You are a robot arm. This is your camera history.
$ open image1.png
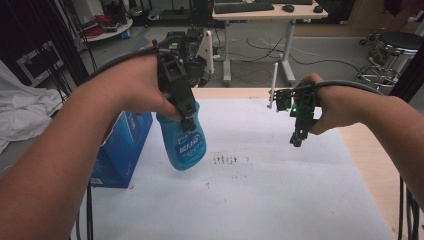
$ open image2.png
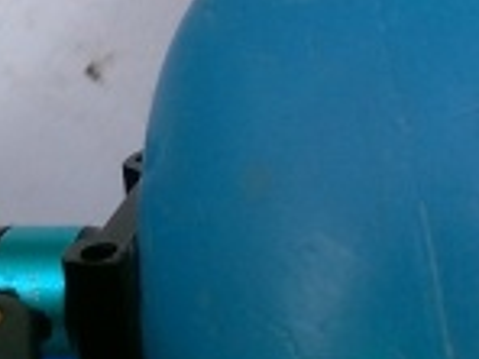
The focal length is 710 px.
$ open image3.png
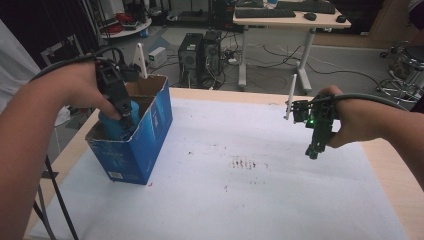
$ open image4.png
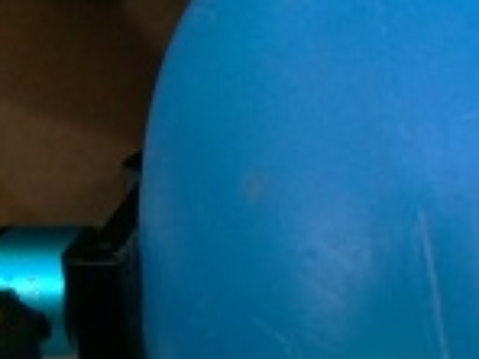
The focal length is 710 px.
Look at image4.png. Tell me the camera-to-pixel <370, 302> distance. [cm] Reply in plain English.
Roughly 6.6 centimeters from the viewpoint.
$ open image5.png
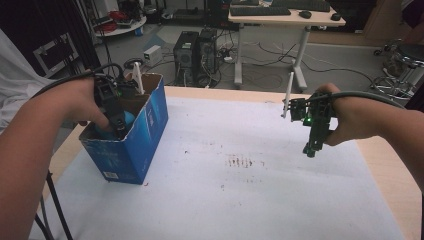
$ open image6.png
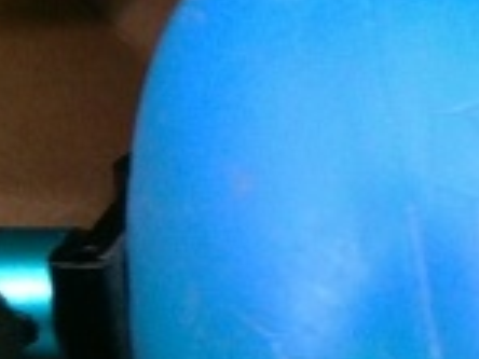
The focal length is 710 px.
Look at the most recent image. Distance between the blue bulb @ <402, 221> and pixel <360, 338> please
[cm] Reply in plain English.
Around 1.2 centimeters.
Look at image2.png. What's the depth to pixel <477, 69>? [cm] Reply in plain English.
Roughly 7.4 centimeters.
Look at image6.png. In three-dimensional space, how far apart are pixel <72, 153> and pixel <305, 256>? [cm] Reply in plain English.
I'd say 8.6 centimeters.
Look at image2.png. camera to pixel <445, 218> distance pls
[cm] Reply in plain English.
Close to 6.8 centimeters.
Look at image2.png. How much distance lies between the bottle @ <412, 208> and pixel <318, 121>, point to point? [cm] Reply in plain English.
Roughly 1.4 centimeters in a straight line.
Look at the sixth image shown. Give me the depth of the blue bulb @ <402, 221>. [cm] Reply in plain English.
It's about 6.9 centimeters away.
